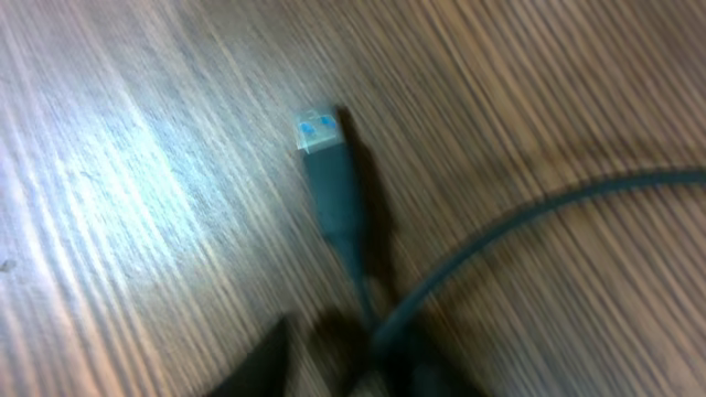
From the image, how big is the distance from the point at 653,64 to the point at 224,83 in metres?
0.119

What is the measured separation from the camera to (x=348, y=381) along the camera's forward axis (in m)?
0.100

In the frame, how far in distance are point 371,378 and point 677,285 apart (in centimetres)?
8.2

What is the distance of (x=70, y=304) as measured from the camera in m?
0.114

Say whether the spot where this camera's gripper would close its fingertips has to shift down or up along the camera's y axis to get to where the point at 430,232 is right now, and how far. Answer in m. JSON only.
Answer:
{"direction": "up", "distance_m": 0.025}

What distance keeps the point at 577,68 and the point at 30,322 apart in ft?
0.601

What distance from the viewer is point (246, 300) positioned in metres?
0.105

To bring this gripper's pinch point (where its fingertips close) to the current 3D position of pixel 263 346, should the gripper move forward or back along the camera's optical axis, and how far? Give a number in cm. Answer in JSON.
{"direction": "back", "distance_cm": 2.3}

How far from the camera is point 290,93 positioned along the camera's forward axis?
106 mm

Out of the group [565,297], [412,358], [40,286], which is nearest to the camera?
[412,358]

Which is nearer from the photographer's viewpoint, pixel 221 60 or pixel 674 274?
pixel 674 274

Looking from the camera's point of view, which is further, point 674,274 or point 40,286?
point 40,286

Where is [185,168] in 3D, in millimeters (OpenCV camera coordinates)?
(-51, -9, 110)

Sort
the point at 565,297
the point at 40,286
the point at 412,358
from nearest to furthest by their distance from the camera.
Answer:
the point at 412,358
the point at 565,297
the point at 40,286

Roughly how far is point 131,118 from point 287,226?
0.206 feet

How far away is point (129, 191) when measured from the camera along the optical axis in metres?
0.113

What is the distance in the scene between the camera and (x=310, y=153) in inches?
3.96

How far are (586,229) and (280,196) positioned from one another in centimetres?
8.3

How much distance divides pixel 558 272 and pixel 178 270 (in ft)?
0.356

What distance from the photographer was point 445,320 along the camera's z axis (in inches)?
3.80

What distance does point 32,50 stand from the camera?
0.122m

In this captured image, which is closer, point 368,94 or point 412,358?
point 412,358

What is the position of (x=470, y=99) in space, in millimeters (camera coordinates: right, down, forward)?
(33, -27, 98)

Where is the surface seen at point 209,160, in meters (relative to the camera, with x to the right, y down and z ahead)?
(-0.043, -0.011, 0.109)

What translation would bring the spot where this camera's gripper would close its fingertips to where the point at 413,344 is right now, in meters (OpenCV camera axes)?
(0.013, -0.005, -0.022)

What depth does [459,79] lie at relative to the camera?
0.325 feet

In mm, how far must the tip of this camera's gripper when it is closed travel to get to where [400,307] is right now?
15
